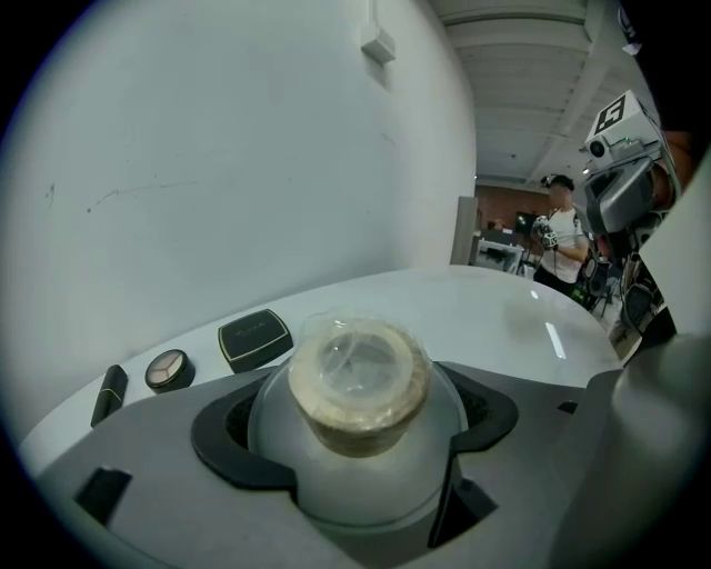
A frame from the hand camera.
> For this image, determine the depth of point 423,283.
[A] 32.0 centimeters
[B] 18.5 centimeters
[A] 32.0 centimeters
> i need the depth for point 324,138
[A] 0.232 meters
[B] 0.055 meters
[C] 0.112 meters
[A] 0.232 meters
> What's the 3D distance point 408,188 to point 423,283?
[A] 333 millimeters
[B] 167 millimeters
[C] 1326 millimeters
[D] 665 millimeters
[A] 333 millimeters
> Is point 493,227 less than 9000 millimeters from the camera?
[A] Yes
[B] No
[A] Yes
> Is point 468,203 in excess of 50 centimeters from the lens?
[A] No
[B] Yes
[B] Yes
